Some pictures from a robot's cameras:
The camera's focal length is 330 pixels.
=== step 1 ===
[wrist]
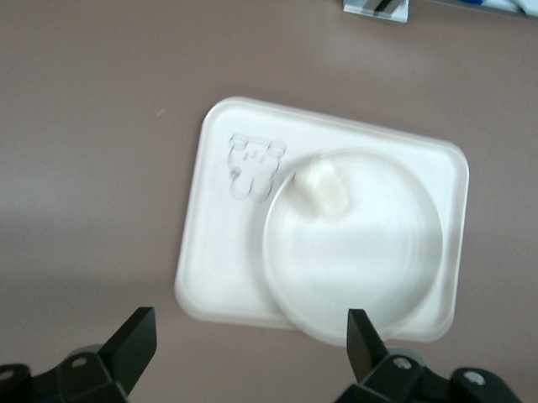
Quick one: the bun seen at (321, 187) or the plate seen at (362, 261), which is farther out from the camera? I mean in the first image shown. the plate
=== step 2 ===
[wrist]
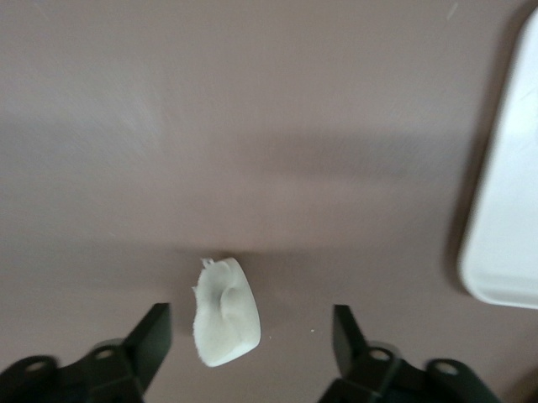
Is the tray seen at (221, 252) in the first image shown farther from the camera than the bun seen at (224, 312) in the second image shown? yes
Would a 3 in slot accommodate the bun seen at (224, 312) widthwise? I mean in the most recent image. yes
